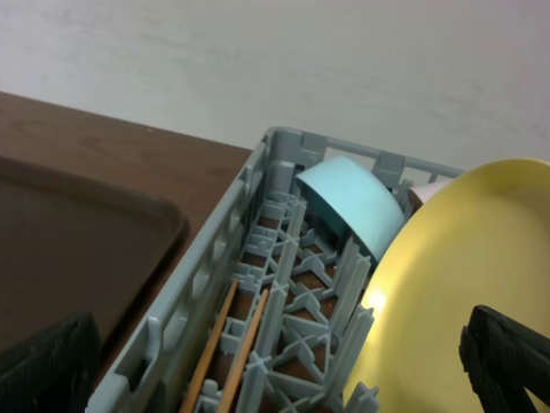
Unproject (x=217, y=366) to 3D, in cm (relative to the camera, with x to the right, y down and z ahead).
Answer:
(-4.2, 11.5, 26.8)

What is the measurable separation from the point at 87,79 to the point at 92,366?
1.995ft

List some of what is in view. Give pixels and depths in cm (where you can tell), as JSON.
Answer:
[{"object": "rack wall", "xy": [212, 264]}, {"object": "plate", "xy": [496, 275], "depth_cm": 21.8}]

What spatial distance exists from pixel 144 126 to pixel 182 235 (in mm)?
298

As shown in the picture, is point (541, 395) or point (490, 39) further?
point (490, 39)

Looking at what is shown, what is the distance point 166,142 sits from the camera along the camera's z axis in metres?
0.574

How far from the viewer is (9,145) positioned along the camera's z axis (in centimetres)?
48.3

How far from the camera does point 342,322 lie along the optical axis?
0.293 m

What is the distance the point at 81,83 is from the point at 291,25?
1.145 ft

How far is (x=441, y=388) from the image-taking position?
0.213 metres

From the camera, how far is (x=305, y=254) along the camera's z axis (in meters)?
0.380

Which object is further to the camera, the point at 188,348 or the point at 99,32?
the point at 99,32

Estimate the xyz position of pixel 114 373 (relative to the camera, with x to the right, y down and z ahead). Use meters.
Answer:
(-0.066, 0.069, 0.153)

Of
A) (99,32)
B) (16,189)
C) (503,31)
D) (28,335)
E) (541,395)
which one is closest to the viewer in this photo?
(541,395)

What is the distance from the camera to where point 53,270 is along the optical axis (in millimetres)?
317

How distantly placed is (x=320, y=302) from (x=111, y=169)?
31.7 cm

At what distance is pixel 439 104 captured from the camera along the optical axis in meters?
0.531

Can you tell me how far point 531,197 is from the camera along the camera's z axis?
20.6cm
